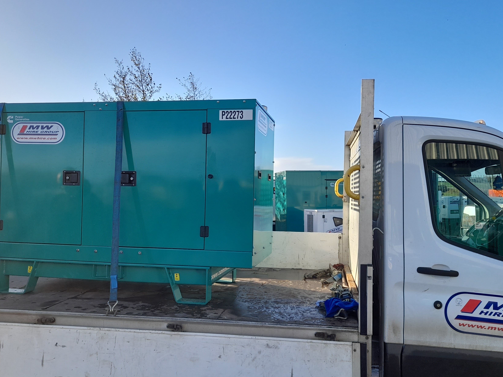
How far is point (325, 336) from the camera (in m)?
2.548
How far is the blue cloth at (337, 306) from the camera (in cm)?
288.7
